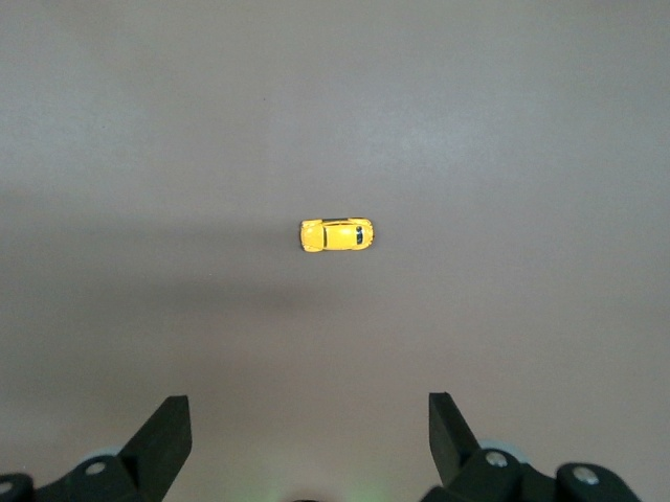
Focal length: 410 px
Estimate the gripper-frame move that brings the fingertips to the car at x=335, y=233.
right: 0.5 in, up: 1.5 in, forward: 16.5 in
